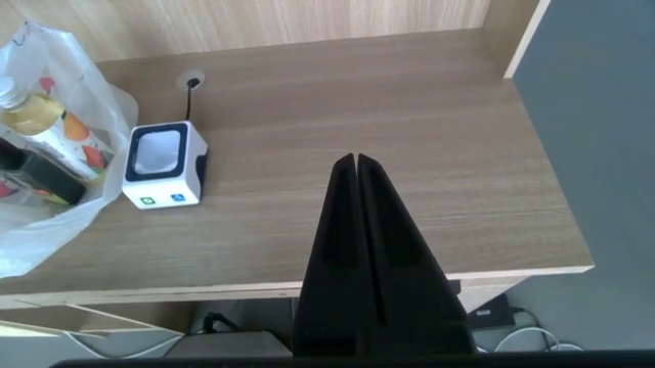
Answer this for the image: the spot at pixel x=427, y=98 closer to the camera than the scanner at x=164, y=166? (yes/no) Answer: no
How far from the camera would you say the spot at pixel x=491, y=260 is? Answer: 41.6 centimetres
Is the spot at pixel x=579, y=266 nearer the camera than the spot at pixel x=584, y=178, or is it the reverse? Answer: the spot at pixel x=579, y=266
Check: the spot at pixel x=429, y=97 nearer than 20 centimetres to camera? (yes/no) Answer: no
